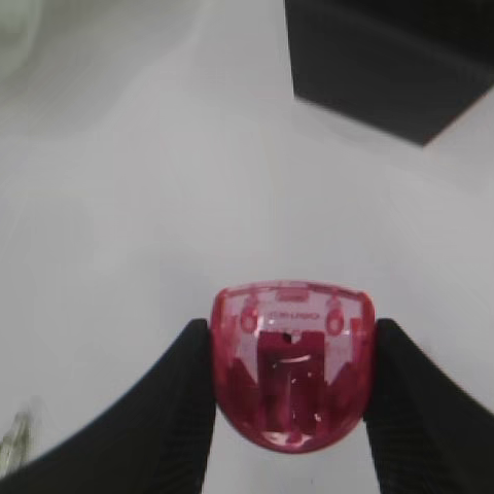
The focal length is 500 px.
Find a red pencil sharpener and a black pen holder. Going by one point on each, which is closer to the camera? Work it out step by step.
Red pencil sharpener: at (293, 360), depth ≈ 11.0 cm
Black pen holder: at (404, 62), depth ≈ 17.7 cm
Comparison: 11.0 < 17.7
Closer to the camera: red pencil sharpener
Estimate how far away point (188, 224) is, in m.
0.253
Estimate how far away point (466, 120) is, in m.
0.246
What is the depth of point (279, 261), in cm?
25.1
